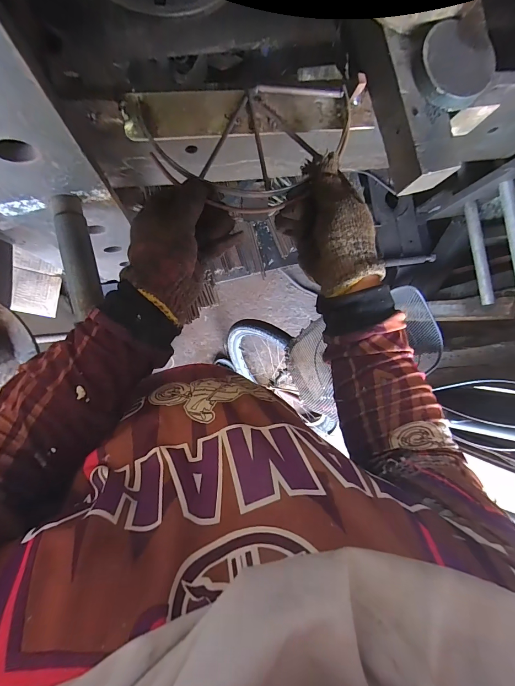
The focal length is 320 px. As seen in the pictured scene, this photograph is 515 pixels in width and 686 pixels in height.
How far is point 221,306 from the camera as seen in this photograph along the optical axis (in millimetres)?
1313

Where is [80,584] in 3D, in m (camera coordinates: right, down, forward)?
(-0.082, 0.112, 0.146)

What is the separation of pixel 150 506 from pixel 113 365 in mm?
126

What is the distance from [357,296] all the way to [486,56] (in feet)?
0.91

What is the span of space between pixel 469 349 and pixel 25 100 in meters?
1.08

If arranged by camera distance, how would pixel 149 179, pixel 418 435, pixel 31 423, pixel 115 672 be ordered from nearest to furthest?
pixel 115 672 < pixel 31 423 < pixel 418 435 < pixel 149 179

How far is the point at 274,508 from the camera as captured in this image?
202 mm

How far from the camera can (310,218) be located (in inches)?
13.64

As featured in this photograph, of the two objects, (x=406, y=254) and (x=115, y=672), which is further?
(x=406, y=254)

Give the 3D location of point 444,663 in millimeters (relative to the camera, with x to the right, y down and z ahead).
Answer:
(68, 116, 115)

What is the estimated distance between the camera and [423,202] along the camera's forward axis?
96.6cm

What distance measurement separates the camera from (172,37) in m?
0.48

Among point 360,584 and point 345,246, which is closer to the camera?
point 360,584

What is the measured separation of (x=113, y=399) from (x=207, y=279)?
61.3cm

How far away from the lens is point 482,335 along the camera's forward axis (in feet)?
3.21

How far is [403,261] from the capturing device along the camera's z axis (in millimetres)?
992

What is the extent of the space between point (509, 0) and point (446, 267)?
664 millimetres

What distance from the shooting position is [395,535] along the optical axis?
0.610 feet

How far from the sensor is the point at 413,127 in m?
0.33

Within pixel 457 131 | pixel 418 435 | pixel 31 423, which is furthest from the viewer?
pixel 457 131

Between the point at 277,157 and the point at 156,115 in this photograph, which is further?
the point at 277,157

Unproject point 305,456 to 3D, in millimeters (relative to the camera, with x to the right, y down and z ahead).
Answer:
(37, 88, 243)

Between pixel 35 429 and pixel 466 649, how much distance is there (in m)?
0.29
